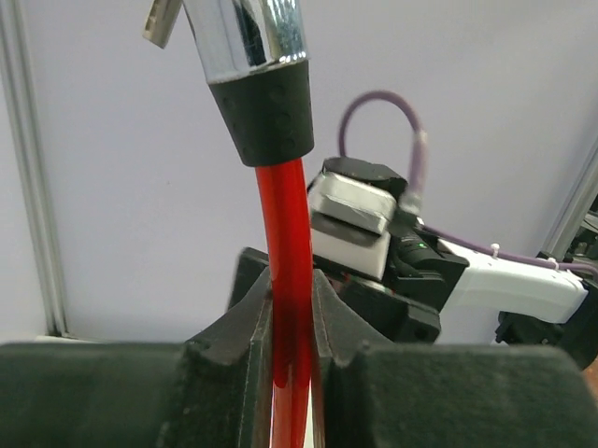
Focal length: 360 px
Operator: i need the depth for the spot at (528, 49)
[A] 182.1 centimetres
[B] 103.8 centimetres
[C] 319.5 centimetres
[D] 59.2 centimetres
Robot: D
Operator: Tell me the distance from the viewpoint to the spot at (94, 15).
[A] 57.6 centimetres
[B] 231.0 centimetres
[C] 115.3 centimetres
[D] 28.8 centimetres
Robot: A
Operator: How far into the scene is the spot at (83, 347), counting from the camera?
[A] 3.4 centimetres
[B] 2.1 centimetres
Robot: A
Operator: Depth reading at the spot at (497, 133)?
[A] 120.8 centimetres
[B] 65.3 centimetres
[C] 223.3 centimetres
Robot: B
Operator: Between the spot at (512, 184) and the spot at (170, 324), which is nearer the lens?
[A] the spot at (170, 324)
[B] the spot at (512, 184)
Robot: B
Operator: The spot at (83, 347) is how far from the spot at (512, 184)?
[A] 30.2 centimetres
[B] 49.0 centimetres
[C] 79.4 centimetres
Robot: C
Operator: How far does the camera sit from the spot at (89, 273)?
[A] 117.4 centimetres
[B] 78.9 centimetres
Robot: B
